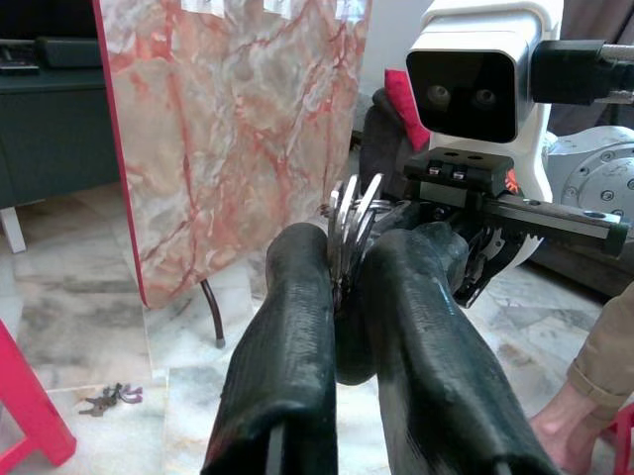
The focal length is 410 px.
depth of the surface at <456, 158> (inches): 5.8
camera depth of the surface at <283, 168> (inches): 44.6
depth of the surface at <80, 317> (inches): 44.3
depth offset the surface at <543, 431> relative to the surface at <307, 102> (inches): -7.2
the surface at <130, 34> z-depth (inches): 25.7
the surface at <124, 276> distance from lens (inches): 50.7
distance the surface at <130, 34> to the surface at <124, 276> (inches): 33.5
